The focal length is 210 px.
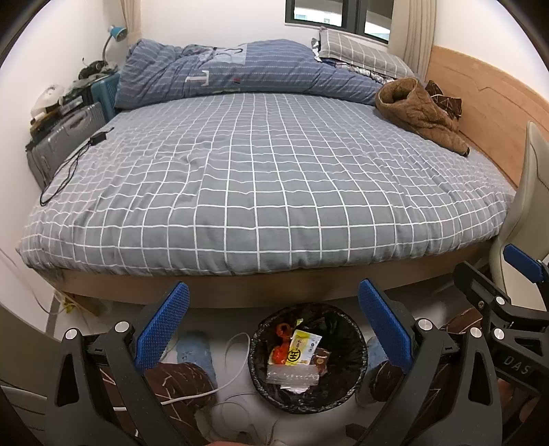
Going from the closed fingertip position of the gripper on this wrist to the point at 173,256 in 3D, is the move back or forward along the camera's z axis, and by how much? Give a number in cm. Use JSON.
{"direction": "forward", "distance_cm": 17.4}

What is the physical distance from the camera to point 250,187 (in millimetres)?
367

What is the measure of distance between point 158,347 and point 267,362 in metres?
0.531

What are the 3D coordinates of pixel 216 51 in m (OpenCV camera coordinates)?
(-0.312, -0.968, 0.848)

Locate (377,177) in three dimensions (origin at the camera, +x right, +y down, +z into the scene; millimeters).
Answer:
(230, -104, 411)

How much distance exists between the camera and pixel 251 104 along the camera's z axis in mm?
782

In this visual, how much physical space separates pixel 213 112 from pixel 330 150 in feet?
1.615

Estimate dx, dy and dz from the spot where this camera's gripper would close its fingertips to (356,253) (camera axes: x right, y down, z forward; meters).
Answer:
(0.138, 0.011, 0.194)

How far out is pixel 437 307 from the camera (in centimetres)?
69.5

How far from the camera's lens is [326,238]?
1.045 ft

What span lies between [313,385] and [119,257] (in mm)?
577

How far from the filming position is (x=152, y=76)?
0.732 meters

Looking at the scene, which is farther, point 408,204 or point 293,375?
point 293,375

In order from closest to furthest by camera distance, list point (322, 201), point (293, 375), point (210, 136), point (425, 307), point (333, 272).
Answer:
point (322, 201), point (333, 272), point (293, 375), point (210, 136), point (425, 307)

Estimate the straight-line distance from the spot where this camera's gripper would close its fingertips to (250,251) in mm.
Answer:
181

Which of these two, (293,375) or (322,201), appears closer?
(322,201)

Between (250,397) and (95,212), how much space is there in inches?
26.78

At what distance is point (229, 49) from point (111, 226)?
1.100 metres

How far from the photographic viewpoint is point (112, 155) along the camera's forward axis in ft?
1.521

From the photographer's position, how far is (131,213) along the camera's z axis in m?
0.313

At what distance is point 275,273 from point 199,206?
17.3cm

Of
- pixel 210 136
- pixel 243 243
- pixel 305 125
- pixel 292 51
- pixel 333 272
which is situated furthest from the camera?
pixel 292 51

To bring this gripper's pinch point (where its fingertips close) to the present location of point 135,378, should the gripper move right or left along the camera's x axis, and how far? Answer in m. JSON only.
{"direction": "left", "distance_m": 0.041}

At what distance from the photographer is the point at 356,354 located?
418 mm

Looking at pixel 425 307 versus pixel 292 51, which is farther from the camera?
pixel 292 51

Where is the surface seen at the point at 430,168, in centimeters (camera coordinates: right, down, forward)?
(46.1, -16.5, 47.4)

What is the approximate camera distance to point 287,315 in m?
0.489
